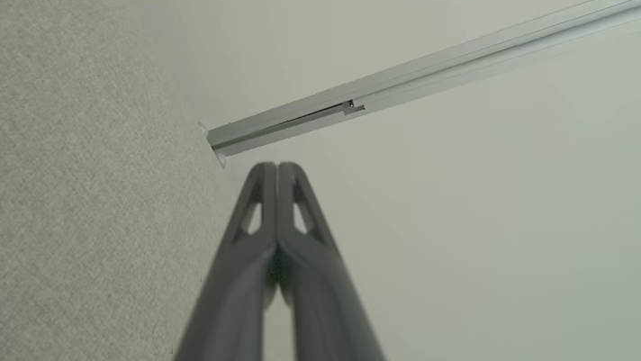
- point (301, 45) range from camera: 26.4 in
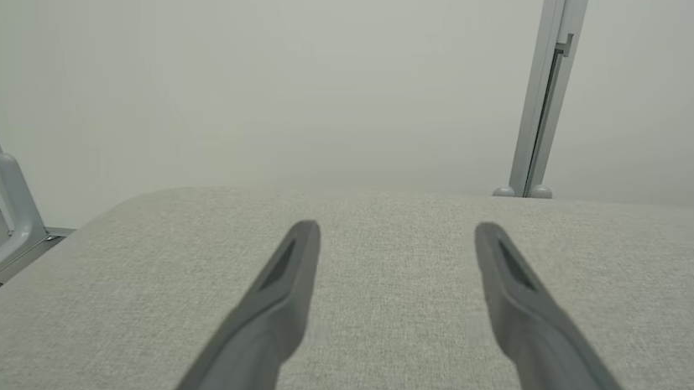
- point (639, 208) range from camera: 15.0 in
